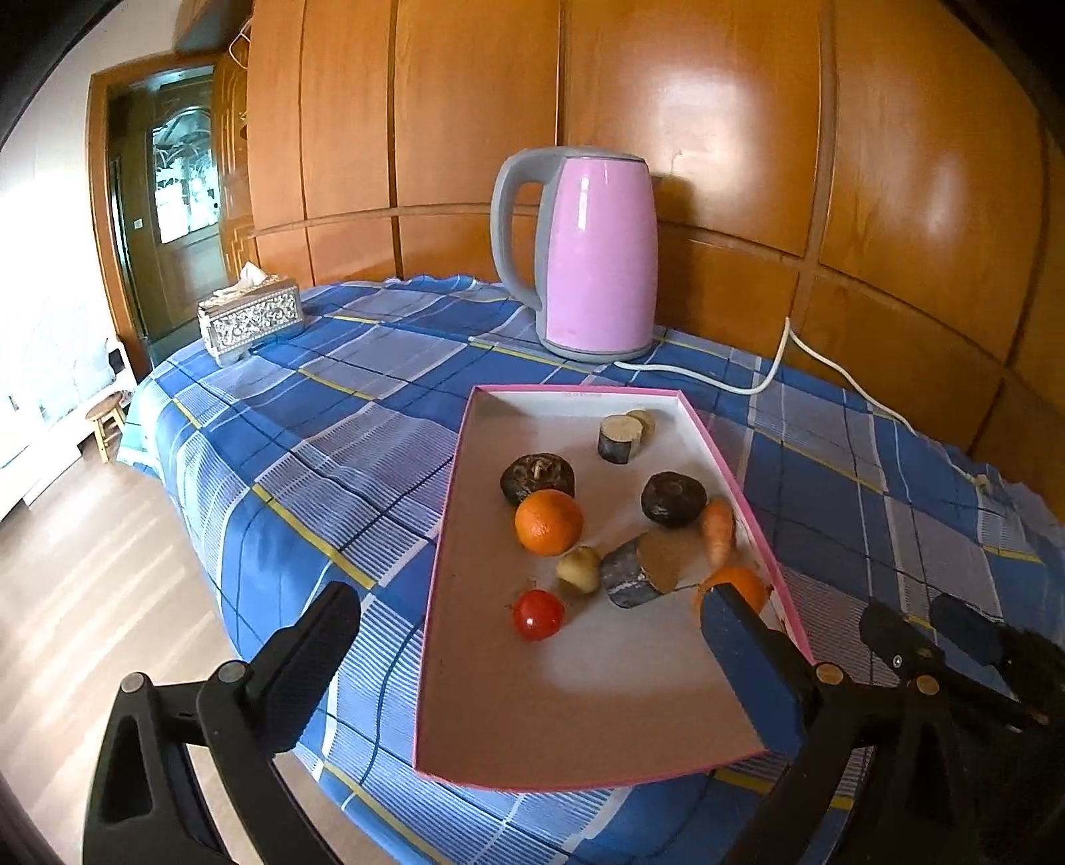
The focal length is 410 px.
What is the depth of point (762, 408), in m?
0.391
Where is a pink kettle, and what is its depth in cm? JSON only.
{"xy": [597, 229], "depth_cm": 36.2}
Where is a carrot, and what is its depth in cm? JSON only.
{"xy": [715, 521], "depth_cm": 23.8}
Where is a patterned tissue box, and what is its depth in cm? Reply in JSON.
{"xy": [241, 317], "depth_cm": 47.3}
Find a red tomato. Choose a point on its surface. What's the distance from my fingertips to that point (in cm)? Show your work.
Where the fingertips would meet: at (528, 569), depth ≈ 13.1 cm
Red tomato: at (538, 611), depth ≈ 18.7 cm
Ahead = object depth - fingertip depth = 18.7 - 13.1 = 5.6 cm
Right of the fingertips ≈ 0.5 cm
Down from the fingertips ≈ 3.6 cm
Distance = sqrt(ahead^2 + right^2 + down^2) = sqrt(5.6^2 + 0.5^2 + 3.6^2) = 6.7 cm
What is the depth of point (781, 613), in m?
0.181
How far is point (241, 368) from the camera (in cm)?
47.8
